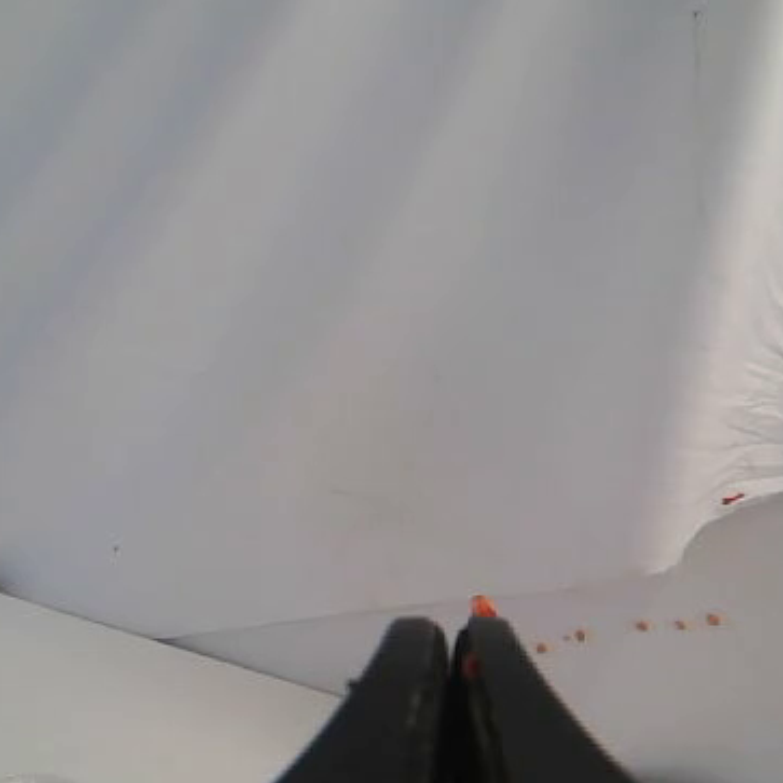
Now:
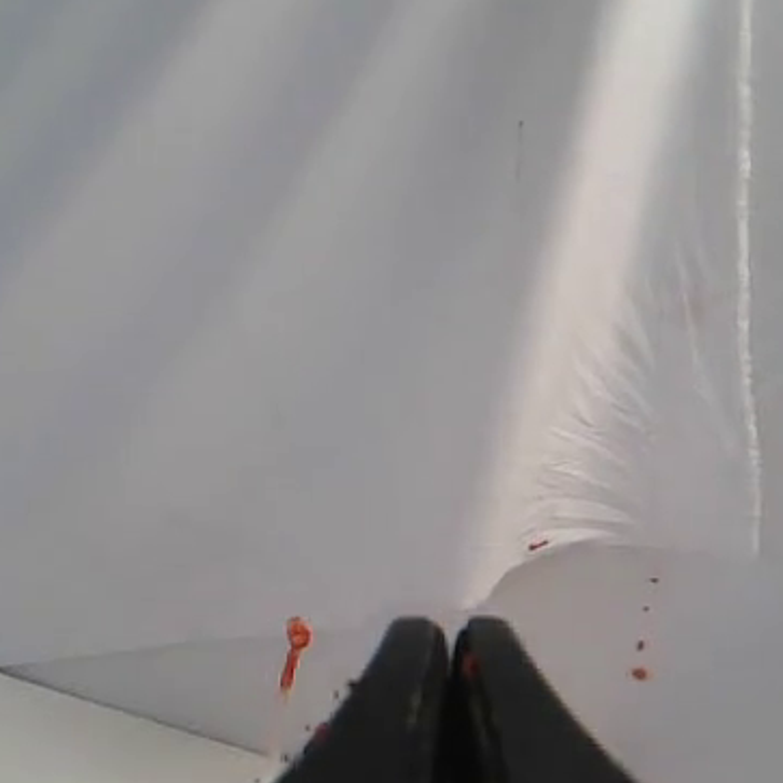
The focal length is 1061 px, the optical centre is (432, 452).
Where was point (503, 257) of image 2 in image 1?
[681, 172]
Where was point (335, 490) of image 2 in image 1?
[499, 446]
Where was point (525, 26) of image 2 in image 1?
out of view
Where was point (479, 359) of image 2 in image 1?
[656, 291]
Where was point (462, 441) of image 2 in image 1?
[639, 384]
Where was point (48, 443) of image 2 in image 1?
[199, 409]
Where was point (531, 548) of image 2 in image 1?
[725, 503]
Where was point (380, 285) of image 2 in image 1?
[540, 216]
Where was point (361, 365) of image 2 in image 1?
[522, 307]
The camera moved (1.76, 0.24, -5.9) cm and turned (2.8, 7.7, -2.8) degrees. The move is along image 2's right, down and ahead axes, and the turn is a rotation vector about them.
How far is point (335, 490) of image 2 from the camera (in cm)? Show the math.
Same point in image 1: (499, 446)
Lens distortion: small
Corrected for the turn = (499, 446) rotated by (-2.8, -7.7, 2.8) degrees = (355, 498)
Parallax in x = 355 - 335 = 20 px
Pixels from centre = 355 - 432 = -77 px
Depth = (focal length × move right - pixels from centre × move ahead) / parallax = (1061 × 1.76 - (-77) × (-5.9)) / 20 = (1867.36 - 454.3) / 20 = 1413.06 / 20 = 70.7 cm
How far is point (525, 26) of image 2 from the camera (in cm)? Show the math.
Same point in image 1: out of view, so can't triangulate
Depth by eye ≈ 61.9 cm
